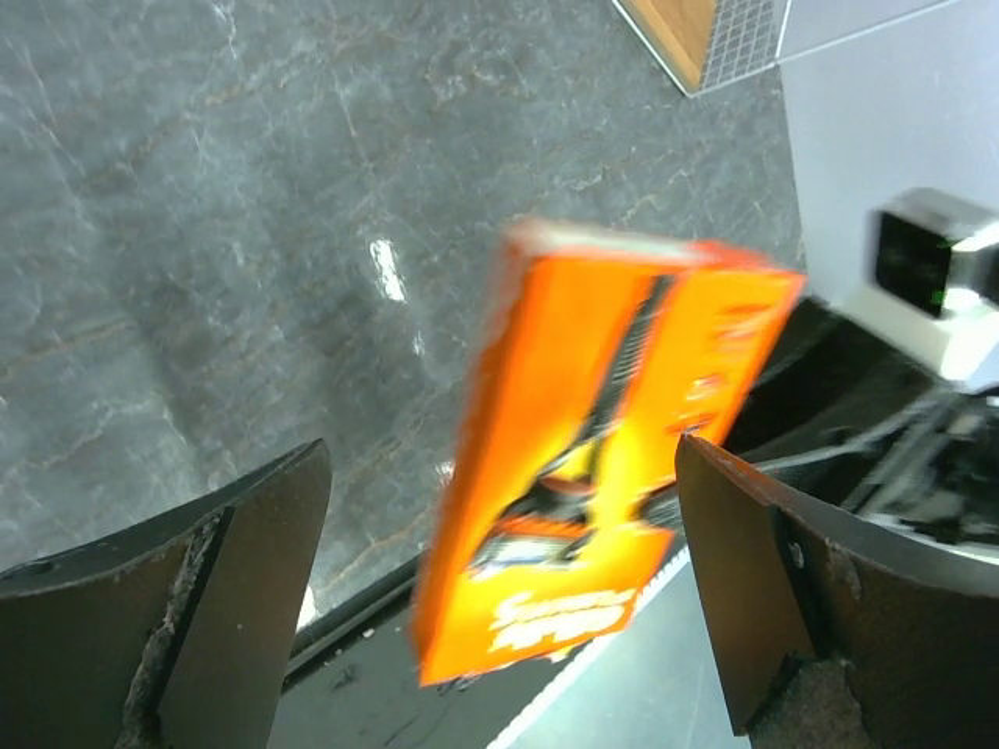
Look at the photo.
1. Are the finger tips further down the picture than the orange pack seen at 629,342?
yes
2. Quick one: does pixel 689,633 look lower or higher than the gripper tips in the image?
lower
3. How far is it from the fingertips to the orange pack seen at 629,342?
61 mm
